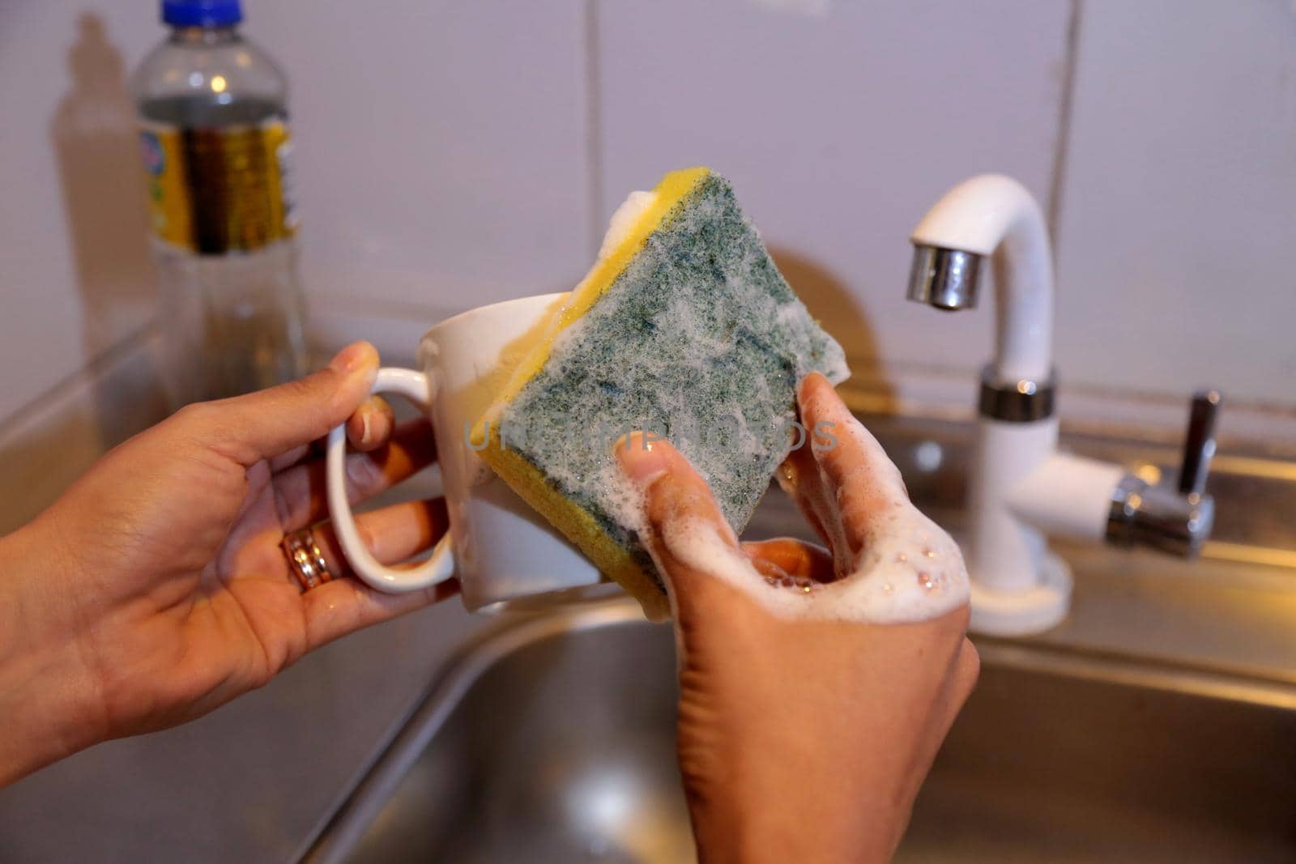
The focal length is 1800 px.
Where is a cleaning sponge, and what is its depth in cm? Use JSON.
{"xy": [660, 375], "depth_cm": 57.2}
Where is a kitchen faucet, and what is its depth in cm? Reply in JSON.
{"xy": [1029, 420], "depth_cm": 70.8}
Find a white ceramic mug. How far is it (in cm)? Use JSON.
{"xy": [470, 486], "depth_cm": 58.6}
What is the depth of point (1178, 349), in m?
0.766
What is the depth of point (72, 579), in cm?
61.7
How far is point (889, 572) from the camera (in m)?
0.542
